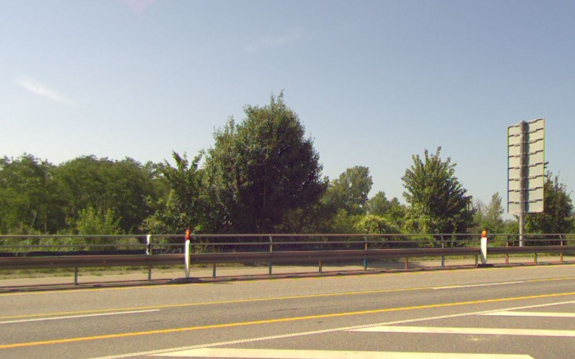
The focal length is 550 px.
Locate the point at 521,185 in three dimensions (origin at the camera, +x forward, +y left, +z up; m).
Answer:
(31.26, -13.61, -0.28)

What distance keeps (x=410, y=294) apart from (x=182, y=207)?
487 inches

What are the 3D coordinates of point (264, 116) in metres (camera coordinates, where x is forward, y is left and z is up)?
(23.28, 0.92, 2.51)

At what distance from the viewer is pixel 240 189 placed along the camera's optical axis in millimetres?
22864

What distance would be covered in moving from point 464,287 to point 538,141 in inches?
744

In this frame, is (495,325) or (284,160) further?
(284,160)

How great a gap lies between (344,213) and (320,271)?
8.12 m

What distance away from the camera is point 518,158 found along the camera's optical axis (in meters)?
31.6

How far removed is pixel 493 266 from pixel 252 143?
10798 mm

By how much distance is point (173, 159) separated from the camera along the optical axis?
2378cm

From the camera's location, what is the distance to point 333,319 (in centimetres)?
992

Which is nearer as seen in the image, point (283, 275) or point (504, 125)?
point (283, 275)

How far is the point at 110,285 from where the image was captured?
565 inches

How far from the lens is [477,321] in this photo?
982 cm

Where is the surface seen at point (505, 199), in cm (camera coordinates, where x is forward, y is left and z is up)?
(3277, -1331, -117)

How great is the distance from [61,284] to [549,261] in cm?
1989

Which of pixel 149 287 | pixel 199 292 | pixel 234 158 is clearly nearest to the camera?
pixel 199 292

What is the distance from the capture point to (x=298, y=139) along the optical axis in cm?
2333

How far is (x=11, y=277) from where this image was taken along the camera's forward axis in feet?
36.7

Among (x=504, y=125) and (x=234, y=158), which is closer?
(x=234, y=158)

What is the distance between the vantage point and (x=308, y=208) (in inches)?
967

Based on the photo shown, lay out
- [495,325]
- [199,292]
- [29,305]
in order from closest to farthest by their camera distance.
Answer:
[495,325] → [29,305] → [199,292]

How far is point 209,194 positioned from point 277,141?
425cm
